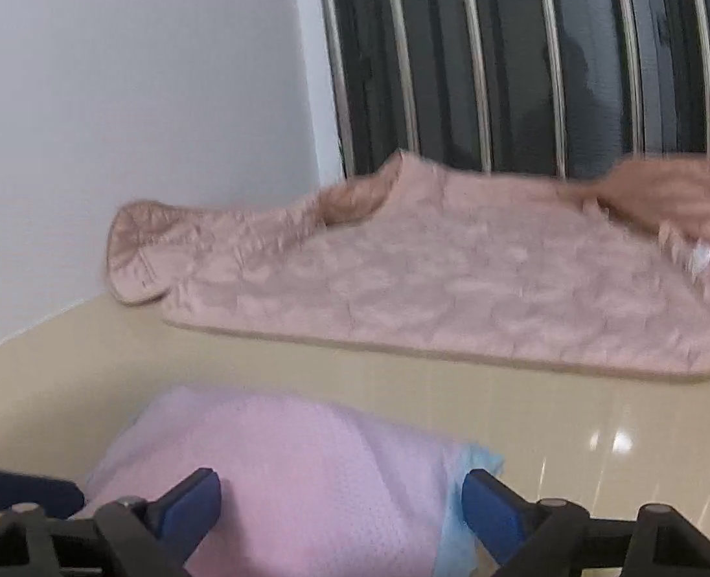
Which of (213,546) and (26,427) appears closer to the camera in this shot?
(213,546)

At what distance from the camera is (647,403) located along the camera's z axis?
0.234 m

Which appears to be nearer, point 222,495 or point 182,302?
point 222,495

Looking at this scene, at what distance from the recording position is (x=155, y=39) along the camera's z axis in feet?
2.115

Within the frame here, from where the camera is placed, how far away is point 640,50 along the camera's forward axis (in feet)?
2.193

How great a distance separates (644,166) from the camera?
0.525m

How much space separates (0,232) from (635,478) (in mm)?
640

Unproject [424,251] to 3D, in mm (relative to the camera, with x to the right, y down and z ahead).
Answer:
(77, -42, 534)

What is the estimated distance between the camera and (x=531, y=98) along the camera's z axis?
75.8cm

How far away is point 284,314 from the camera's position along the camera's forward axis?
0.393m

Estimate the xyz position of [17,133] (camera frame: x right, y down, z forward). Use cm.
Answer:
(-40.9, -21.1, 47.0)

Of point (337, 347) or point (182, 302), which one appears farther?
point (182, 302)

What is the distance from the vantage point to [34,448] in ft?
0.830

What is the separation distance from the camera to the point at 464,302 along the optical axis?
38.3cm

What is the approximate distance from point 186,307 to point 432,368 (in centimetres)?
25.8

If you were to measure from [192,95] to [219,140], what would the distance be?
9.9 centimetres

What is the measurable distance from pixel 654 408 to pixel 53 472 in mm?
349

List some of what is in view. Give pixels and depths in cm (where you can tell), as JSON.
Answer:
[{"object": "garment", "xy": [319, 477]}, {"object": "pink quilted jacket", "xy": [474, 283], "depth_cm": 42.4}]
